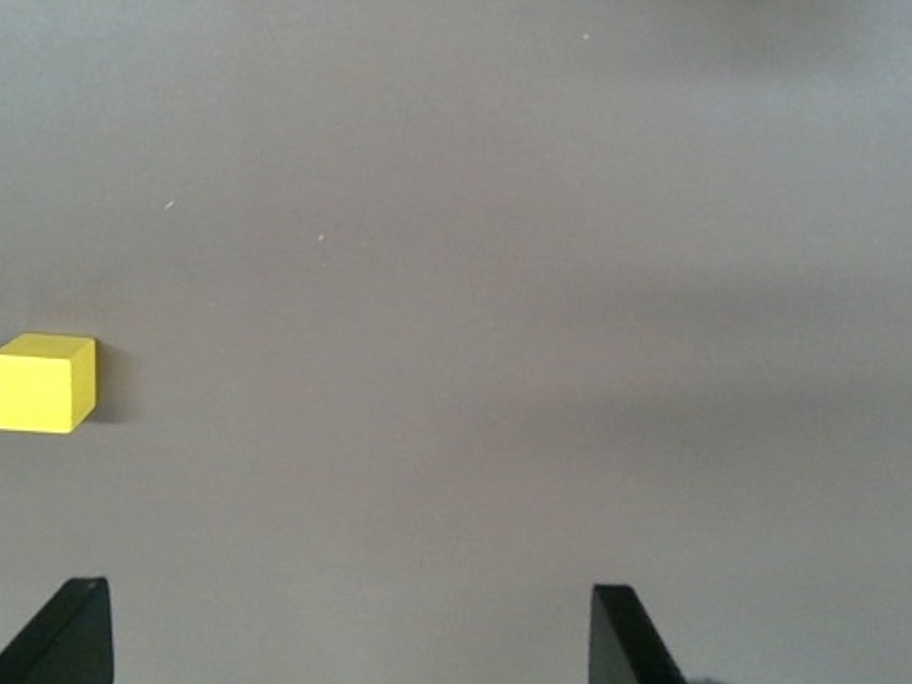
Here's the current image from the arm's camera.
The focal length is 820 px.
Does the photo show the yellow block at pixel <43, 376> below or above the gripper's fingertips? Above
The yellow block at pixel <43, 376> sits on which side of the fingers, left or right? Left
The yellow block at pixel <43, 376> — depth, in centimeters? 50.3 cm
